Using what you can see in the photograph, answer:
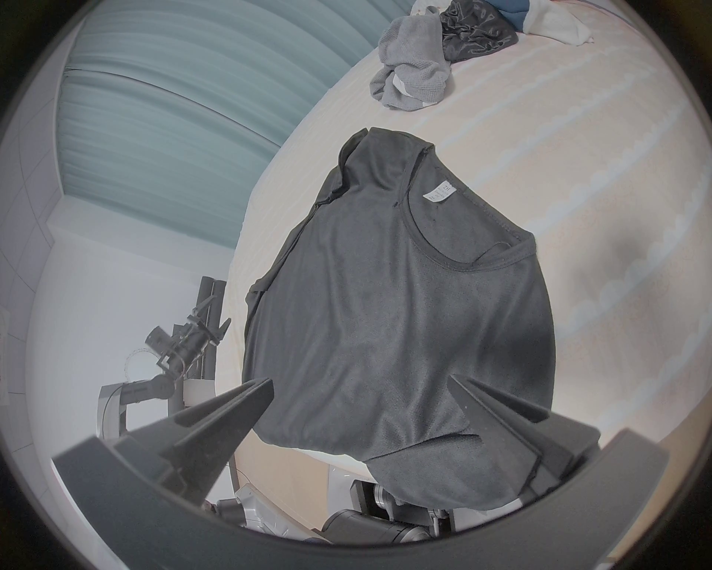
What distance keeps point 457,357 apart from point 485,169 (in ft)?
0.596

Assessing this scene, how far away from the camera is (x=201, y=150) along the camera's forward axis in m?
1.084

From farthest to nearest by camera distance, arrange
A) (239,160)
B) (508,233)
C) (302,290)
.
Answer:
(239,160), (302,290), (508,233)

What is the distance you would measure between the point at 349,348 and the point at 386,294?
0.078 m

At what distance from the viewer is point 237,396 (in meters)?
0.066

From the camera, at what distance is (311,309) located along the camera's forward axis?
294 mm

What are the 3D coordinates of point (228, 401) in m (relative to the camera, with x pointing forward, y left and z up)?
(0.061, 0.051, -0.047)

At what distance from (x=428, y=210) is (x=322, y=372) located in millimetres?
239

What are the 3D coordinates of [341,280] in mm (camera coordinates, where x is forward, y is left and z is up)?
(259, 19, 6)

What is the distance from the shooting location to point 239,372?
19.40 inches

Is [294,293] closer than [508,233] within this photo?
No

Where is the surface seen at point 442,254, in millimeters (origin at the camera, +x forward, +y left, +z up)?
(169, -82, 29)

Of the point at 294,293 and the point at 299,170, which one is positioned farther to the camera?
the point at 299,170

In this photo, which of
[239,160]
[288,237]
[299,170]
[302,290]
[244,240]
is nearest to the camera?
[302,290]

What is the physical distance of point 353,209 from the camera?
280mm

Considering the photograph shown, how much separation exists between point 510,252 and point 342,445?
0.878 feet

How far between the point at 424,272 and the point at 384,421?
0.496ft

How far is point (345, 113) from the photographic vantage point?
17.06 inches

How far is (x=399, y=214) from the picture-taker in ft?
0.706

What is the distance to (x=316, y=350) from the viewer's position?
0.860 ft

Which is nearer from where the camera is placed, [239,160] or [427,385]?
[427,385]

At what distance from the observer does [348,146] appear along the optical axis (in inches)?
10.65

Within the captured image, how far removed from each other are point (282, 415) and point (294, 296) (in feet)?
0.707
